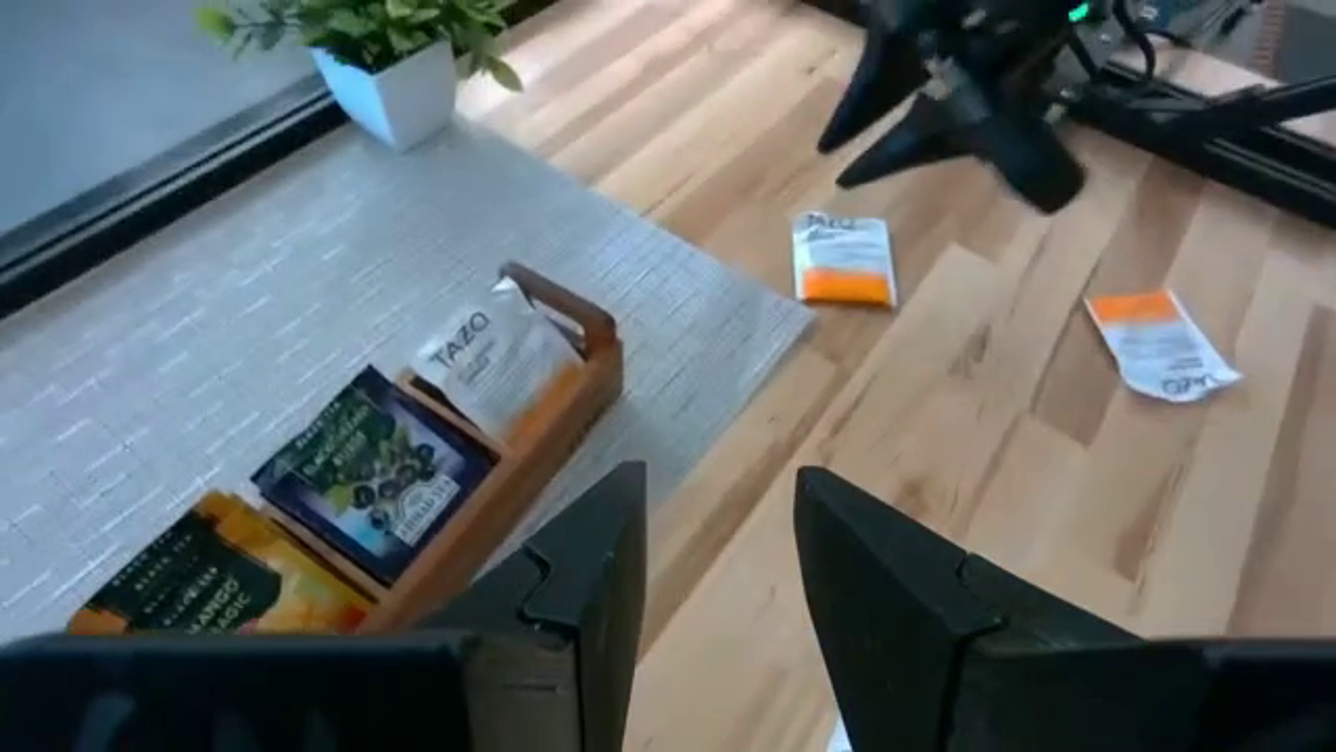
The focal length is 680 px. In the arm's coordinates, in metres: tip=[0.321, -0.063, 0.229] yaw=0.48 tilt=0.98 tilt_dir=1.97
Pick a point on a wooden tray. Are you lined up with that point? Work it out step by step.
Wooden tray: at (535, 450)
Going straight down, the gripper lands at: (634, 733)
Error right in the image ≈ -0.054 m
Error up in the image ≈ 0.114 m
Image right, in the arm's axes = (cos(yaw), sin(yaw)) = (cos(0.48), sin(0.48)) = (0.887, 0.462)
Image up, in the arm's axes = (-sin(yaw), cos(yaw)) = (-0.462, 0.887)
Move = error right · image right + error up · image up = -0.054 · (0.887, 0.462) + 0.114 · (-0.462, 0.887) = (-0.101, 0.076) m
New position = tip + move = (0.321, -0.063) + (-0.101, 0.076) = (0.220, 0.013) m
Length of the move = √((-0.101)² + 0.076²) = 0.126 m
Lined up (within 0.02 m)? 0.126 ≥ 0.02, so no
